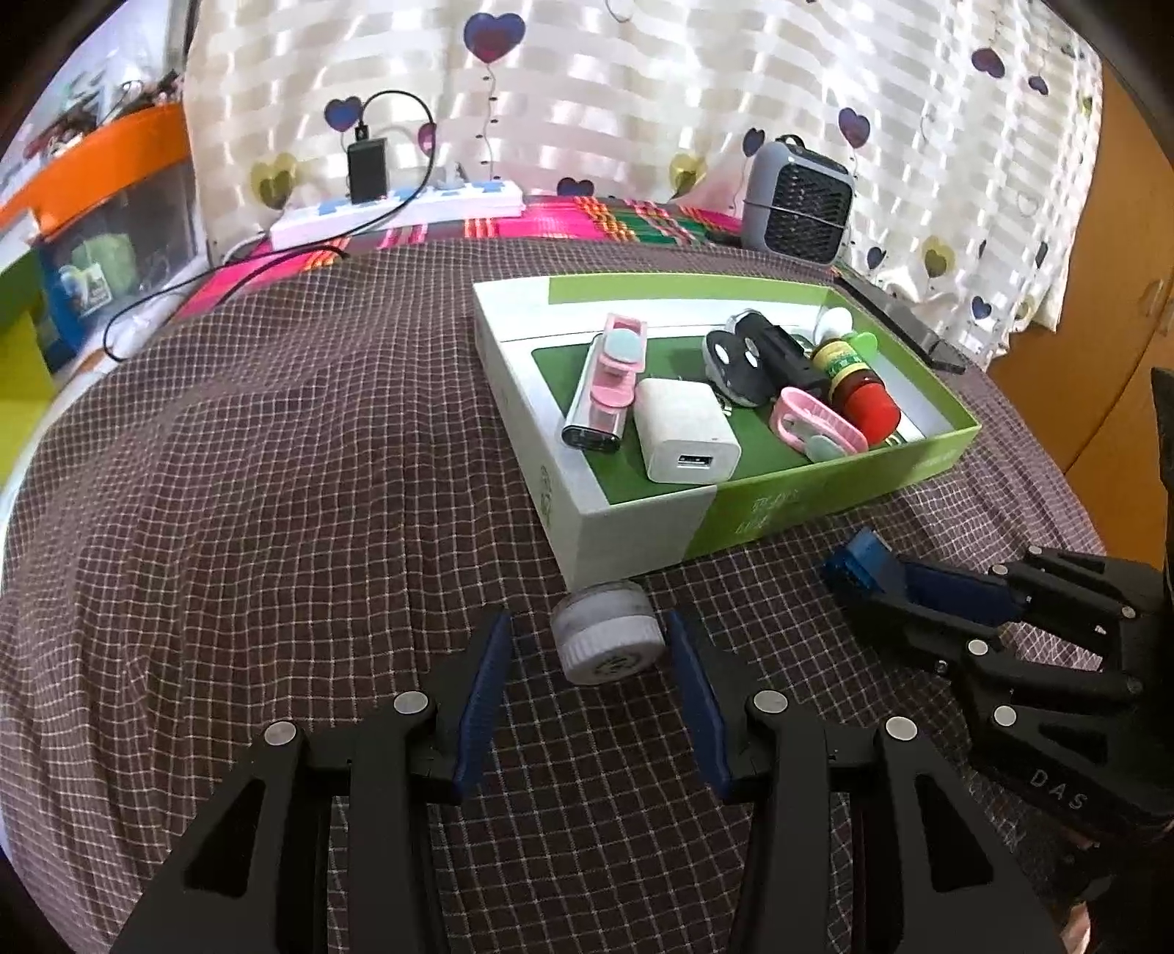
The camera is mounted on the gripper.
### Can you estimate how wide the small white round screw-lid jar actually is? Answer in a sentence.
The estimated width of the small white round screw-lid jar is 2.6 cm.

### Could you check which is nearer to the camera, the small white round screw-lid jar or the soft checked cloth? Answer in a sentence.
Weighing the small white round screw-lid jar against the soft checked cloth for camera distance, the nearer is the small white round screw-lid jar.

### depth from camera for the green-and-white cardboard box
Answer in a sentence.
Seen from the camera, the green-and-white cardboard box lies at a depth of 11.6 cm.

